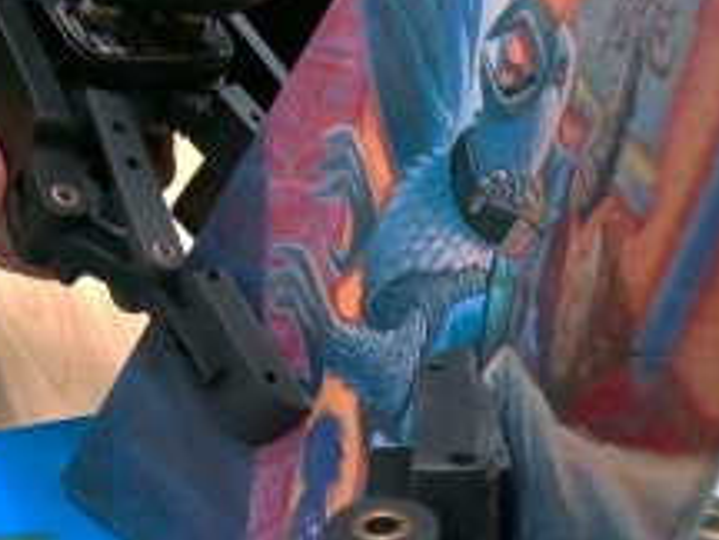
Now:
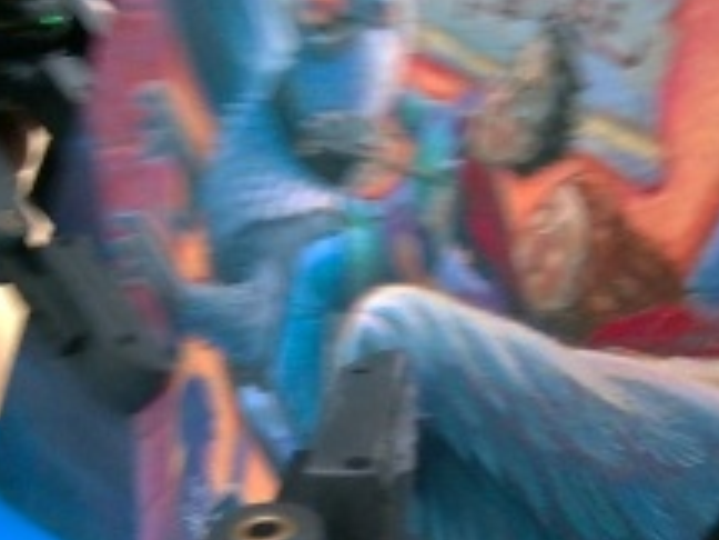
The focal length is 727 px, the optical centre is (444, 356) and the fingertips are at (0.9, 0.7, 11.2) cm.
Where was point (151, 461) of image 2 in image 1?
[268, 490]
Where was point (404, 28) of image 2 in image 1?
[567, 82]
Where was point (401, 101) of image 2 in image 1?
[549, 157]
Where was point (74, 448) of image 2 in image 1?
[182, 464]
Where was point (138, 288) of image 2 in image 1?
[282, 318]
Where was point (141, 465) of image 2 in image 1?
[257, 492]
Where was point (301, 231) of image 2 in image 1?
[451, 286]
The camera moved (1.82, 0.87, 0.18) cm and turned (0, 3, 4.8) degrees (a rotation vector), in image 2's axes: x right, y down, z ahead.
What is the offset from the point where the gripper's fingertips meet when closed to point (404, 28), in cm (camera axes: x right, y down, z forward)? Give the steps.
Same point in image 1: (567, 82)
Lens distortion: small
With the camera's turn undone = (567, 82) rotated by (0, -3, -4.8) degrees = (505, 76)
Shift in x = 505 - 404 = 101 px
Pixels from centre = 505 - 444 = 61 px
Depth = (focal length * move right - pixels from centre * move ahead) / shift = (727 * 1.82 - 61 * 0.18) / 101 = (1323.14 - 10.98) / 101 = 1312.16 / 101 = 13.0 cm
Right of the camera = (x - centre x) * depth / focal length = (404 - 444) * 13.0 / 727 = -0.7 cm
Down from the camera = (y - centre y) * depth / focal length = (28 - 356) * 13.0 / 727 = -5.9 cm
From the fingertips = (right, down, depth) - fingertips = (-0.7, -5.9, 13.0) - (0.9, 0.7, 11.2) = (-1.6, -6.6, 1.8) cm
Would the fingertips close on that exact spot? no
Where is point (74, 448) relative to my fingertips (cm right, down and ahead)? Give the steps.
Same point in image 1: (182, 464)
Lens distortion: small
With the camera's turn undone = (182, 464) rotated by (0, -3, -4.8) degrees = (148, 490)
Shift in x = 148 - 74 = 74 px
Pixels from centre = 148 - 444 = -296 px
Depth = (focal length * move right - pixels from centre * move ahead) / shift = (727 * 1.82 - (-296) * 0.18) / 74 = (1323.14 - (-53.28)) / 74 = 1376.42 / 74 = 18.6 cm
Right of the camera = (x - centre x) * depth / focal length = (74 - 444) * 18.6 / 727 = -9.5 cm
Down from the camera = (y - centre y) * depth / focal length = (448 - 356) * 18.6 / 727 = 2.4 cm
From the fingertips = (right, down, depth) - fingertips = (-9.5, 2.4, 18.6) - (0.9, 0.7, 11.2) = (-10.4, 1.7, 7.4) cm
Would the fingertips close on that exact spot? no
